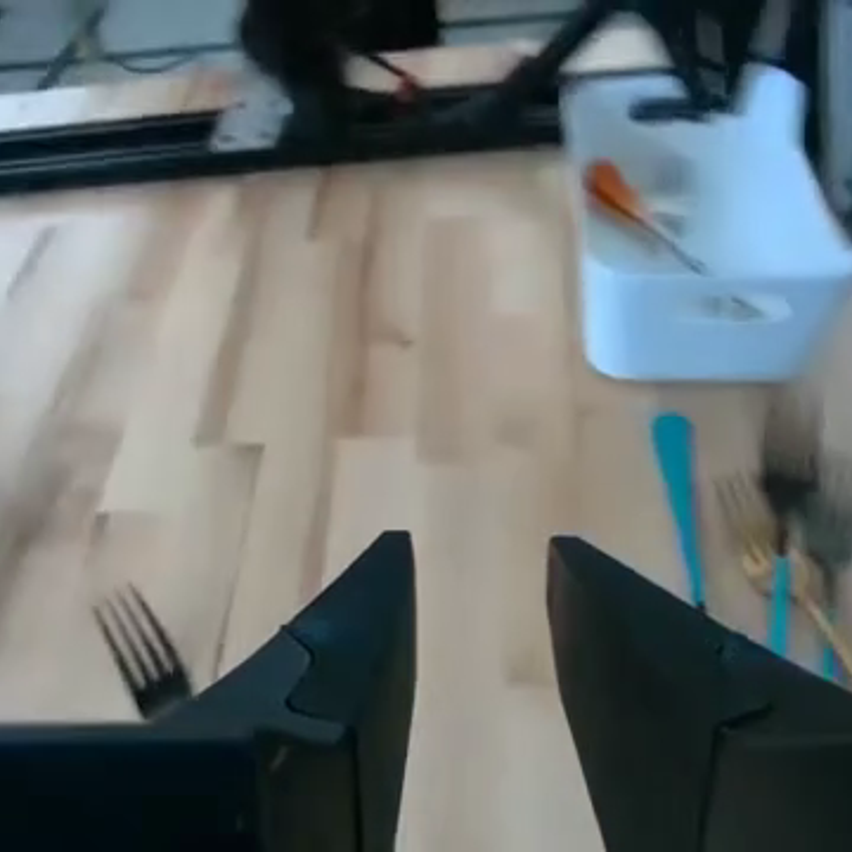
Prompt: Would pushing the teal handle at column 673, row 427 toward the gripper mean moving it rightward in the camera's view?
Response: no

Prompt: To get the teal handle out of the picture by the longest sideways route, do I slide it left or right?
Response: left

